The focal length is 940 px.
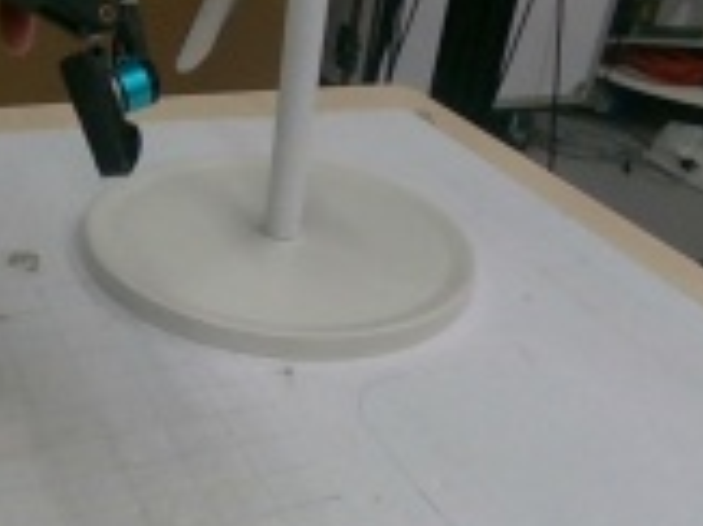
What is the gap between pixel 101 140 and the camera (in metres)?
0.30

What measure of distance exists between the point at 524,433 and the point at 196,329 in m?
0.15

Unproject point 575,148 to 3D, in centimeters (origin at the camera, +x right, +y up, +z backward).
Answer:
(59.5, 30.4, -268.6)

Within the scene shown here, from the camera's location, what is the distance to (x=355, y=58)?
227.1 centimetres

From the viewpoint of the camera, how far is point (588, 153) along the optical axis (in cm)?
267.5

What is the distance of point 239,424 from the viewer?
0.38 metres

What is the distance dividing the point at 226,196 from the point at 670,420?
0.860 ft

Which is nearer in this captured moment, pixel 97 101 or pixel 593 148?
pixel 97 101

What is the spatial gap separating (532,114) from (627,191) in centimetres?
38.2

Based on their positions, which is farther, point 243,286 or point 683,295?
point 683,295

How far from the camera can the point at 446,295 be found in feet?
1.55

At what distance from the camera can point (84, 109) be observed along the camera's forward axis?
0.30m

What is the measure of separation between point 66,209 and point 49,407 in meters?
0.19

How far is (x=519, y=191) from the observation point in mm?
641

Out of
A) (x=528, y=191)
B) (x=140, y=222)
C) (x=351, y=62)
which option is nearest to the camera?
(x=140, y=222)

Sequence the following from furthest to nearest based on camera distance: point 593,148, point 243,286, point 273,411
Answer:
point 593,148 > point 243,286 > point 273,411

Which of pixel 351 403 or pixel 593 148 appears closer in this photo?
pixel 351 403

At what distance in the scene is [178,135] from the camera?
648 millimetres

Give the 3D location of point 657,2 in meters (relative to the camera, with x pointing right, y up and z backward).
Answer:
(0.914, 0.786, -3.073)

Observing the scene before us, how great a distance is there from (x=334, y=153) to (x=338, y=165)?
63mm

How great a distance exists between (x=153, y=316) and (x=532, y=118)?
2398mm

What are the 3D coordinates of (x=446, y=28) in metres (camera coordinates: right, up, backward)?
(0.144, 0.372, -1.566)

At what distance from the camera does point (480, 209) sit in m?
0.61
